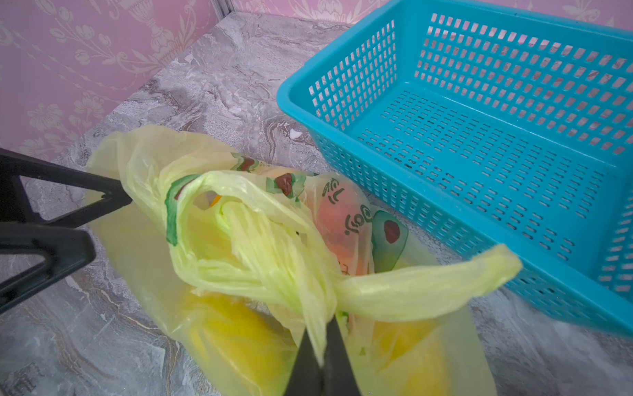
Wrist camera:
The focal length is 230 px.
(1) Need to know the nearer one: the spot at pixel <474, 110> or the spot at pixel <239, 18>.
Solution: spot at pixel <474, 110>
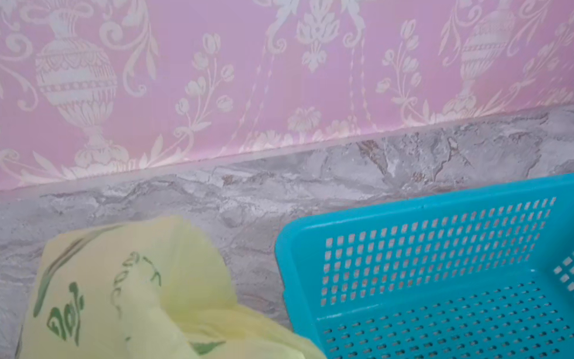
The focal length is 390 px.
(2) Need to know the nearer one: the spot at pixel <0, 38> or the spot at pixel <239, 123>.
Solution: spot at pixel <0, 38>
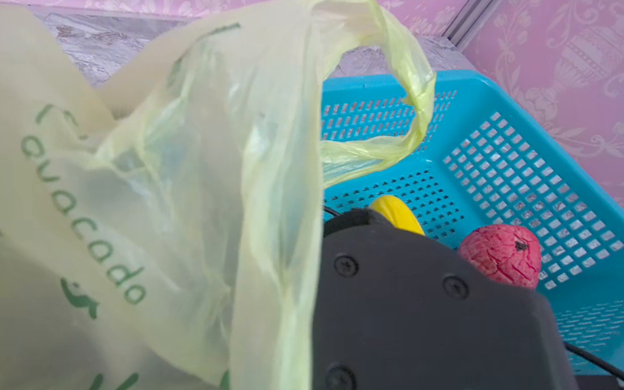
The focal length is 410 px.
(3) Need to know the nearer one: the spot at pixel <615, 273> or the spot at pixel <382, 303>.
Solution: spot at pixel <382, 303>
